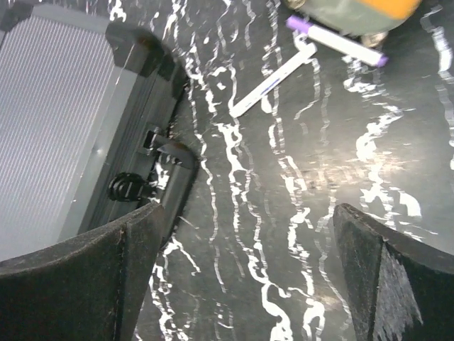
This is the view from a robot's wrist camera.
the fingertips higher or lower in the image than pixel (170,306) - Higher.
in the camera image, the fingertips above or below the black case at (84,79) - Below.
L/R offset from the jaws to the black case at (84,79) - Left by 17.6 cm.
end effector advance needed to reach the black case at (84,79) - 19.8 cm.
